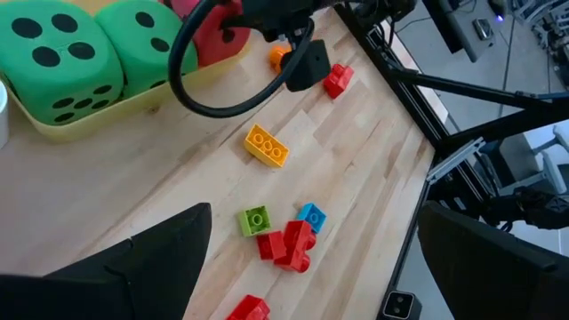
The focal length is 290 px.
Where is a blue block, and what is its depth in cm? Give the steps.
Position in the image: (311, 216)
Edges: (301, 208), (323, 224)
Size in the image = √((323 - 301)² + (224 - 208)²) = 27 px
True size ≈ 4.0 cm
Depth = focal length · true size / size in the image = 290 · 4.0 / 27 = 43.0 cm
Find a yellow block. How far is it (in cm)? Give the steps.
Position in the image: (265, 144)
Edges: (247, 134), (284, 162)
Size in the image = √((284 - 247)² + (162 - 134)²) = 46 px
True size ≈ 6.4 cm
Depth = focal length · true size / size in the image = 290 · 6.4 / 46 = 40.3 cm
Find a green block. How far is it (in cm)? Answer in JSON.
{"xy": [255, 219], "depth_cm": 36.3}
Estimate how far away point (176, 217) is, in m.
0.092
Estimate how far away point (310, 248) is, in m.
0.394
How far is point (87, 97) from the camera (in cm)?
24.6
